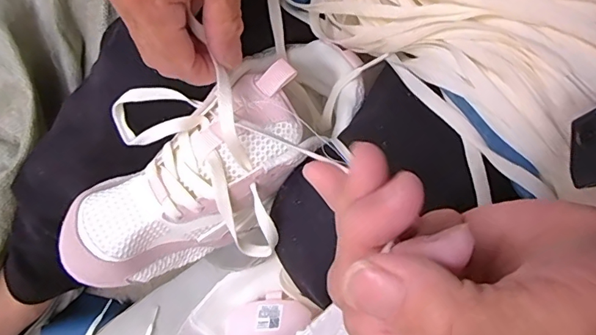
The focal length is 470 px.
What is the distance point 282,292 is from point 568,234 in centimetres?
33.3

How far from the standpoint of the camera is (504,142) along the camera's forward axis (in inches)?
10.07

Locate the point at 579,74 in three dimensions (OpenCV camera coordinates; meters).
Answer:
(0.145, -0.048, 0.241)

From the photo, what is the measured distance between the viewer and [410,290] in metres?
0.12

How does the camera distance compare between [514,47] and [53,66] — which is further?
[53,66]

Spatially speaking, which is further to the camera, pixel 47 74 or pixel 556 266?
pixel 47 74

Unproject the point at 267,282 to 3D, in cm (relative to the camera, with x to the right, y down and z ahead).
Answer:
(-3.0, 11.2, 45.2)

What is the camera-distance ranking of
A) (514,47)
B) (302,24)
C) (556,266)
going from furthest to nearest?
1. (302,24)
2. (514,47)
3. (556,266)

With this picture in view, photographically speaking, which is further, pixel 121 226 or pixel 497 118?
pixel 121 226

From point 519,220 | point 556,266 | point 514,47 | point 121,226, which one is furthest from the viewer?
point 121,226

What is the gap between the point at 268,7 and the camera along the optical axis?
30.7cm

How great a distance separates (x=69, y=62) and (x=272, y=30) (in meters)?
0.33

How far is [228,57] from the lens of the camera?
267mm

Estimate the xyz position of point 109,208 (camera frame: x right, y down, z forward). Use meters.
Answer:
(-0.120, 0.026, 0.296)

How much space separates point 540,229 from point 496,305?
6.3 centimetres

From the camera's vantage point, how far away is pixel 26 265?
0.51m

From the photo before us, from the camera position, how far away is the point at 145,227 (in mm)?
294

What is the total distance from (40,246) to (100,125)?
225 mm

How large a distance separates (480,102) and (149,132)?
0.20m

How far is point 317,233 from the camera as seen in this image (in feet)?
0.91

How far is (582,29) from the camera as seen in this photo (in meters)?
0.24

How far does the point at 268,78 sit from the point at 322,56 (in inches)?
1.93

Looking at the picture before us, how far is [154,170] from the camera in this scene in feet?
0.98
